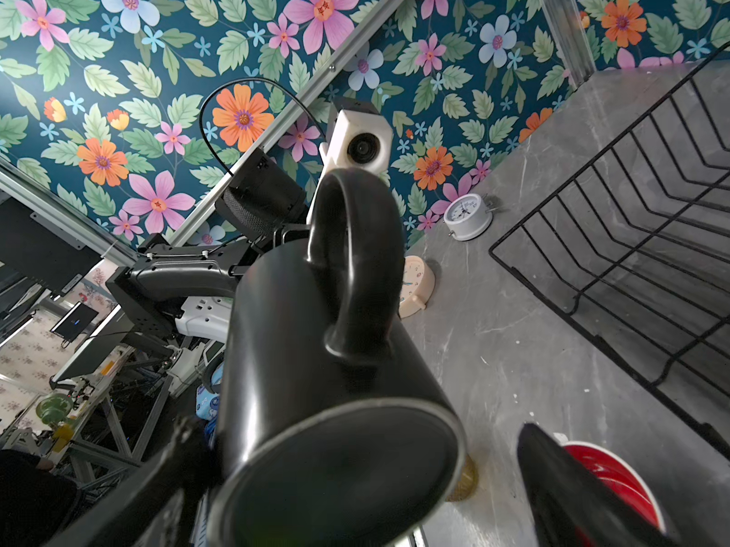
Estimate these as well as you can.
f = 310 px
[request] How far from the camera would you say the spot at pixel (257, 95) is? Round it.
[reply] About 0.62 m.
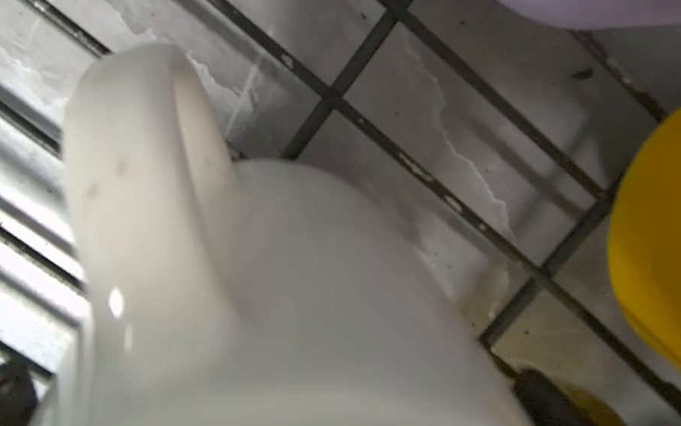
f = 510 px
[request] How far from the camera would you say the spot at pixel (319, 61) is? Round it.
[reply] About 0.14 m.
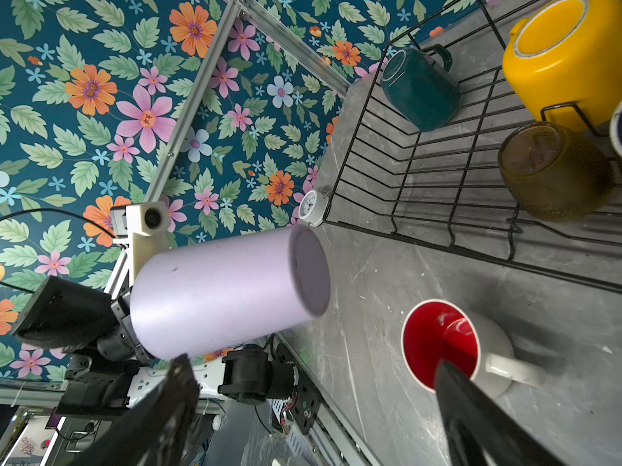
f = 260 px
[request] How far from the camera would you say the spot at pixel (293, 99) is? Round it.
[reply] About 0.82 m.
